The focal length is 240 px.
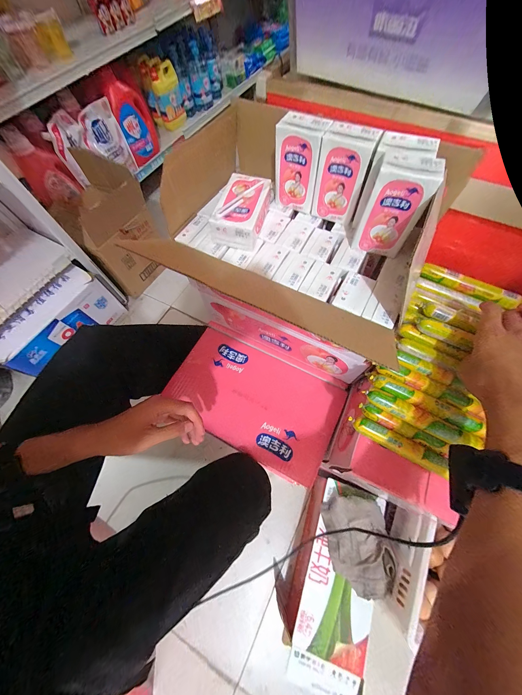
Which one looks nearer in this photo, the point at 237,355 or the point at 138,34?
the point at 237,355

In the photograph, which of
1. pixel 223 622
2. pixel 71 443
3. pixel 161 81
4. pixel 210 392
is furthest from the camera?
pixel 161 81

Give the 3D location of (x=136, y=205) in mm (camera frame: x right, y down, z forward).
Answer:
(-448, -515, 852)

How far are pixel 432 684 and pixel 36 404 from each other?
58.3cm

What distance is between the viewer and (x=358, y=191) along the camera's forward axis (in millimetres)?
323

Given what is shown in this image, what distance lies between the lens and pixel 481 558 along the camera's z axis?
17.2 cm

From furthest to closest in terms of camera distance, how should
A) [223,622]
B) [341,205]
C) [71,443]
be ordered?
1. [223,622]
2. [341,205]
3. [71,443]

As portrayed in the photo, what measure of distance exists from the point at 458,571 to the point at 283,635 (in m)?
0.71

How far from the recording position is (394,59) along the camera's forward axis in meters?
0.26

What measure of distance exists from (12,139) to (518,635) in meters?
1.44

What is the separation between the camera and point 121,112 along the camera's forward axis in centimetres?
99.9

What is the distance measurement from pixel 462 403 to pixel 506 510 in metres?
0.17

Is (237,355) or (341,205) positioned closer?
(341,205)

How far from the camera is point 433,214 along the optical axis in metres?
0.31

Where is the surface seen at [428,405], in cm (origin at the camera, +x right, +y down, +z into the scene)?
(23.0, 8.0, 32.1)

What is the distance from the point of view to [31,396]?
0.41 m

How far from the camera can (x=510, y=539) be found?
17.1 cm

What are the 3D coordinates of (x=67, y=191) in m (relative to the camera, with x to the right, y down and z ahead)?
(-0.758, -0.617, 0.925)

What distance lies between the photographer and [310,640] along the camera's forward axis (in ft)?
1.66

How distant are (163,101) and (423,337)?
1667 millimetres

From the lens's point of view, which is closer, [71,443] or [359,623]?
[71,443]

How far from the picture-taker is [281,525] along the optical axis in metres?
0.69

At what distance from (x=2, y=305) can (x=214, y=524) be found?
85.3cm
